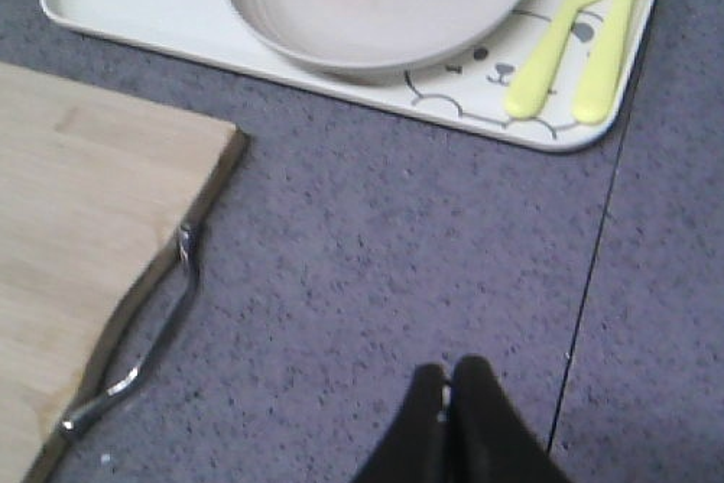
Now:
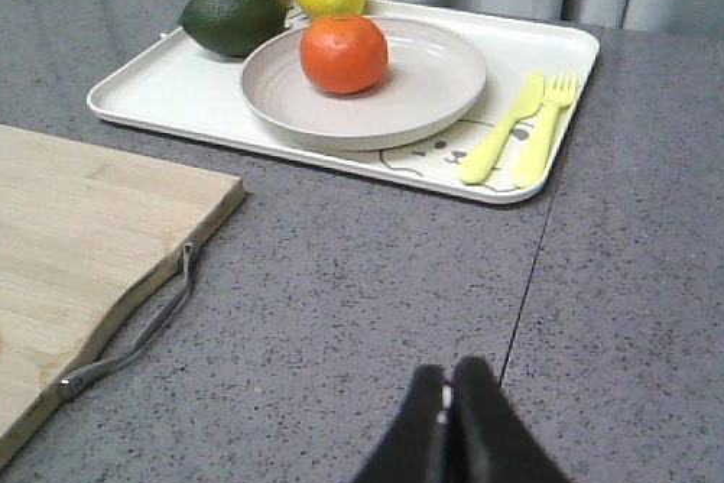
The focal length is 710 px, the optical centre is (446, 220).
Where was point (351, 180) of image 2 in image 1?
[372, 113]
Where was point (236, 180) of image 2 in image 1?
[231, 128]
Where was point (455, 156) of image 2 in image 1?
[500, 73]
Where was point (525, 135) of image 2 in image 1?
[589, 33]
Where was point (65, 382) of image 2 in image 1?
[68, 426]
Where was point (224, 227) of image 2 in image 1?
[227, 189]
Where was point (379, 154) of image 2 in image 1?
[404, 74]
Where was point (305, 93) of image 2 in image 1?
out of view
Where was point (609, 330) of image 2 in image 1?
[688, 336]
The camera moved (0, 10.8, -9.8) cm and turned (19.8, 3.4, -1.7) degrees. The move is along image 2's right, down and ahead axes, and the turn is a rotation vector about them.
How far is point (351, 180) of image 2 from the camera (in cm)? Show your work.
In image 1: (372, 113)
Lens distortion: small
Without the rotation = (372, 113) rotated by (-19.8, -3.4, 1.7) degrees = (328, 358)
Shift in y = 358 - 180 = 178 px
Pixels from centre = 358 - 220 = 138 px
Depth = (focal length · move down - pixels from centre · move ahead) / shift = (710 · 10.8 - 138 · (-9.8)) / 178 = (7668 - (-1352.4)) / 178 = 9020.4 / 178 = 50.7 cm
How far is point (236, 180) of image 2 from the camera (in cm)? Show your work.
In image 1: (231, 128)
Lens distortion: small
Without the rotation = (231, 128) rotated by (-19.8, -3.4, 1.7) degrees = (180, 370)
Shift in y = 370 - 180 = 190 px
Pixels from centre = 370 - 220 = 150 px
Depth = (focal length · move down - pixels from centre · move ahead) / shift = (710 · 10.8 - 150 · (-9.8)) / 190 = (7668 - (-1470)) / 190 = 9138 / 190 = 48.1 cm
